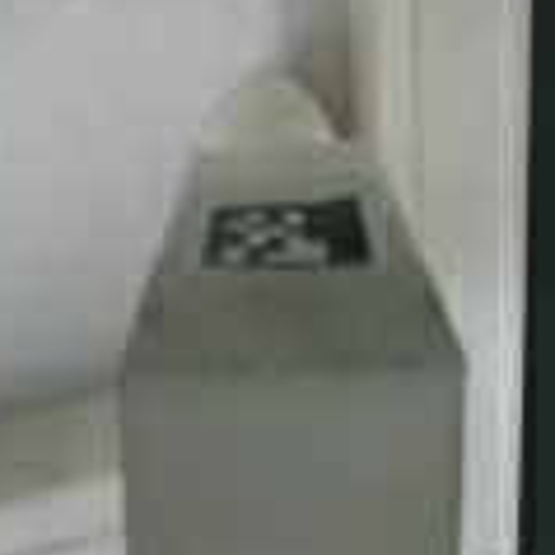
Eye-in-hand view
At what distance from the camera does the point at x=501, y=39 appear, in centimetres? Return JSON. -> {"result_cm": 13.6}
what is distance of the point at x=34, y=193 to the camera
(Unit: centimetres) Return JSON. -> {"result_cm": 15.2}
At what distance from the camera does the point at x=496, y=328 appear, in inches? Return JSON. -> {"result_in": 5.8}
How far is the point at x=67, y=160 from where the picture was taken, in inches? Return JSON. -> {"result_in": 6.0}
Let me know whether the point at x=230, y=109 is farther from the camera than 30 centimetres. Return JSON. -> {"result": false}
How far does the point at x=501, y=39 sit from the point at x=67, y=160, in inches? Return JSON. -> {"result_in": 3.4}
